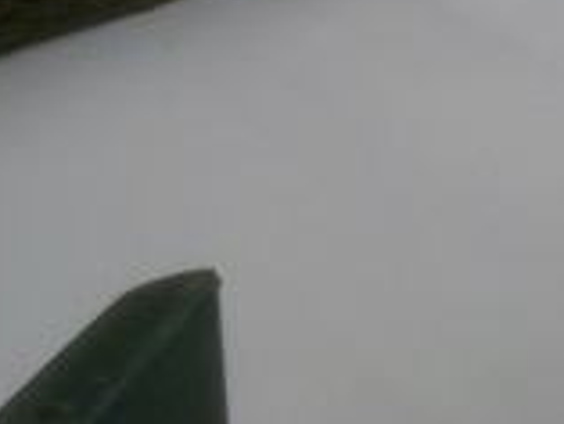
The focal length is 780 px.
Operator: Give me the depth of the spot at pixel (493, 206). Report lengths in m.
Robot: 0.305 m
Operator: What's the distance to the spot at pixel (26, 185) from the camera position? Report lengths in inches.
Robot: 13.1 in
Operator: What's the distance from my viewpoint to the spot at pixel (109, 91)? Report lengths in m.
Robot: 0.379 m
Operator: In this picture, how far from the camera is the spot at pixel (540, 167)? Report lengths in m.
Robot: 0.320 m
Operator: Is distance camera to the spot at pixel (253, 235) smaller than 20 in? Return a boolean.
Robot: True
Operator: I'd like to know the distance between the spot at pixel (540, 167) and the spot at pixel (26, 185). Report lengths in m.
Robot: 0.209 m
